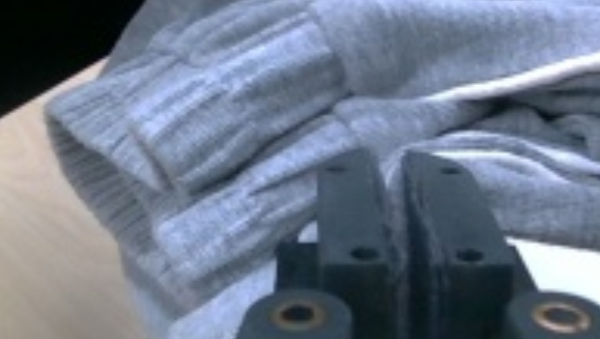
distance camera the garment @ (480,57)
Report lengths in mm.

Its depth is about 151 millimetres.

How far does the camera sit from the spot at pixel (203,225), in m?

Roughly 0.162 metres.

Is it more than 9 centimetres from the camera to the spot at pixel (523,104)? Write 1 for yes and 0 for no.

1

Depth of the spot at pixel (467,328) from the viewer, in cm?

7.9 centimetres.

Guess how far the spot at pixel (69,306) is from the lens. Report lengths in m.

The spot at pixel (69,306) sits about 0.388 metres away.

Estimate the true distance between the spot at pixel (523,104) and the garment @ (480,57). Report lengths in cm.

About 1.7 centimetres.

